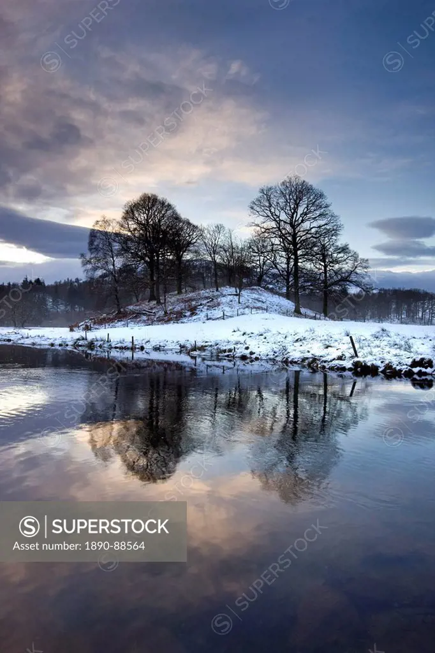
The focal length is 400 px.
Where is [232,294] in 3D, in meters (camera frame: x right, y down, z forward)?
(2.02, -4.26, 53.50)

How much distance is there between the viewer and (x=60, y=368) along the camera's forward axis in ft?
79.2

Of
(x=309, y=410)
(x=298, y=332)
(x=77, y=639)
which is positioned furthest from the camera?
(x=298, y=332)

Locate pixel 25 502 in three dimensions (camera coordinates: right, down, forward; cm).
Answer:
(-317, 292, 656)

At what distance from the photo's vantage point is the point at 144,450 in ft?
30.1

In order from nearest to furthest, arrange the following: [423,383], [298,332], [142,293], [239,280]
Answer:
[423,383] < [298,332] < [239,280] < [142,293]

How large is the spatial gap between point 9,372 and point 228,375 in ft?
40.4

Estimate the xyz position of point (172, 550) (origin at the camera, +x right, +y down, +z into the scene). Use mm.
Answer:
(-621, 3096, 5477)

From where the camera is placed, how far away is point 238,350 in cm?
3275

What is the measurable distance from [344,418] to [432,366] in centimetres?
1316

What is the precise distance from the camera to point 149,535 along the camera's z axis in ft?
19.1

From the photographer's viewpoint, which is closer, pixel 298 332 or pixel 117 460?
pixel 117 460

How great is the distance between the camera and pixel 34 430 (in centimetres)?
1069

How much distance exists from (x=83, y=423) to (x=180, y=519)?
6296mm

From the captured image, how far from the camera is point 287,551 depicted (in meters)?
5.40

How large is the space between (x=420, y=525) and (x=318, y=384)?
13429mm

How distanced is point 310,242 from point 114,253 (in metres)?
28.5

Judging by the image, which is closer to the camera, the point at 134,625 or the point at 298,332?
the point at 134,625

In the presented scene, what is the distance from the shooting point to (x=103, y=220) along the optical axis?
58469 mm

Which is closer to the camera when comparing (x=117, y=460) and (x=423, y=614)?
(x=423, y=614)

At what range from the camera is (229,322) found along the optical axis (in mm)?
40000

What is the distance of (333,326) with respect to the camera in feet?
108

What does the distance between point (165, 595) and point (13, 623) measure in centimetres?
159
